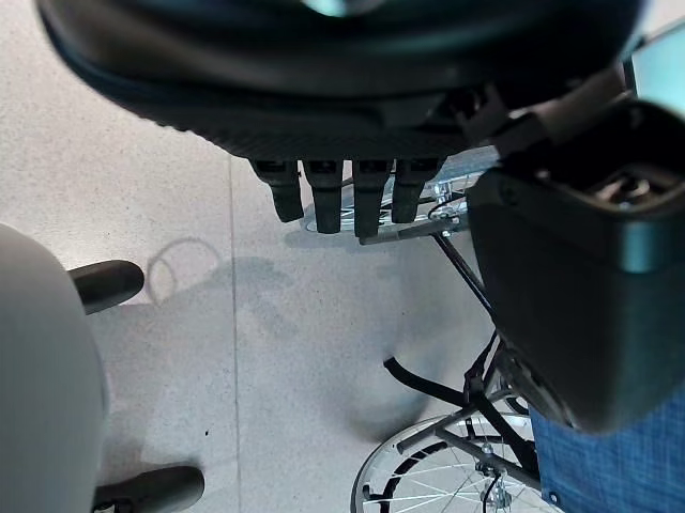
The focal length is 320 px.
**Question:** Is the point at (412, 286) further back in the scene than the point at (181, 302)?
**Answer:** Yep

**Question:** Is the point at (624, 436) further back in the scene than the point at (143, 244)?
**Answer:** Nope

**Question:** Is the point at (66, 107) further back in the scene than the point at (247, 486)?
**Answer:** Nope

